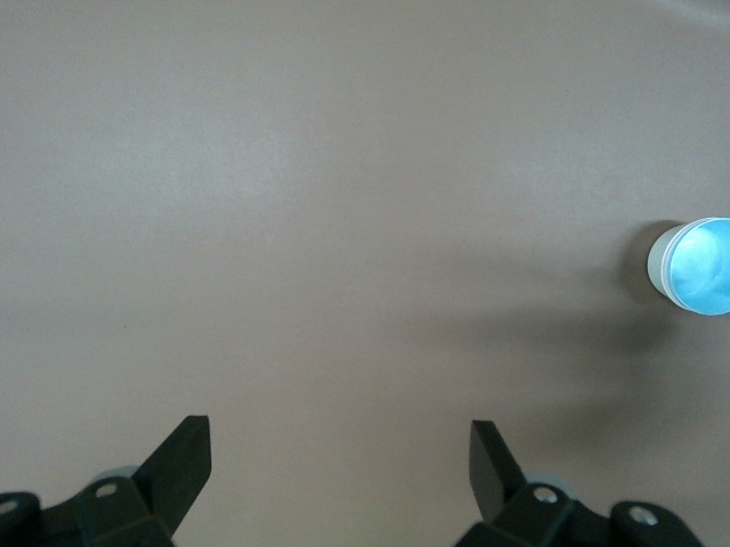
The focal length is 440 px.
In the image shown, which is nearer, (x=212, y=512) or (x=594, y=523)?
(x=594, y=523)

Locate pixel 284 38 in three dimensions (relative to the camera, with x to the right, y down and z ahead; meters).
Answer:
(-0.102, -0.292, 0.533)

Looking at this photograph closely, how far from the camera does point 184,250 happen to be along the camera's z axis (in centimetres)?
56.5

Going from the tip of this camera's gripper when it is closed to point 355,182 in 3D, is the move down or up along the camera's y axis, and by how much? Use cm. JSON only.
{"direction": "up", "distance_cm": 18.3}

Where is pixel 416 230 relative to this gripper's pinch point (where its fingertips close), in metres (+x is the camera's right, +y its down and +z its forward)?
(0.072, -0.123, 0.404)

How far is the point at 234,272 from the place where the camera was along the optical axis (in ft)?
1.872

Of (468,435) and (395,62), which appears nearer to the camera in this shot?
(395,62)

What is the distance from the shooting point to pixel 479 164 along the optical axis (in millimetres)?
559

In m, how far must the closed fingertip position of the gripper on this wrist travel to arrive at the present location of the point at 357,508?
0.525

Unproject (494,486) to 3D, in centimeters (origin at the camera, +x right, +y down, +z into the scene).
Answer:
(3.4, 5.7, 12.0)

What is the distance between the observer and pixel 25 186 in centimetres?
54.9

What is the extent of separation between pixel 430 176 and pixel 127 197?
1.261ft

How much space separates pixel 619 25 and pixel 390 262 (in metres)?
0.406

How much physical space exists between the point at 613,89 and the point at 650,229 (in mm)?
186

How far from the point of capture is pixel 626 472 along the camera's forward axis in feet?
2.015

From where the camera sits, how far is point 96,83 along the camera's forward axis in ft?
1.754

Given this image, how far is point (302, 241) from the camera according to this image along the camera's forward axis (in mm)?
567

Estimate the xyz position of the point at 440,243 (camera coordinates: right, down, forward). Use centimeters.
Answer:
(9.3, -4.5, 57.1)

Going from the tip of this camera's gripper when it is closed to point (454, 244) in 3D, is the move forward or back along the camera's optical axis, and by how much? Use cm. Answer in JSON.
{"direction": "forward", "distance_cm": 40.8}

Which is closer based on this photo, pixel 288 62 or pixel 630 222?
pixel 288 62

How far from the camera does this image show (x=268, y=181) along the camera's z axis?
556 mm

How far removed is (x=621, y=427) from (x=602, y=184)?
33.5 centimetres

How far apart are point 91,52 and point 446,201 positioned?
0.469 meters

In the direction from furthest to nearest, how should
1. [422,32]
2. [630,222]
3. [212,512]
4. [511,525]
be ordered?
1. [212,512]
2. [630,222]
3. [422,32]
4. [511,525]

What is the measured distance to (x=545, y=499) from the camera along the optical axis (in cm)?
10.2

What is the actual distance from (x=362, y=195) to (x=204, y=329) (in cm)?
27.1

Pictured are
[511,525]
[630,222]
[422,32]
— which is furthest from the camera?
[630,222]
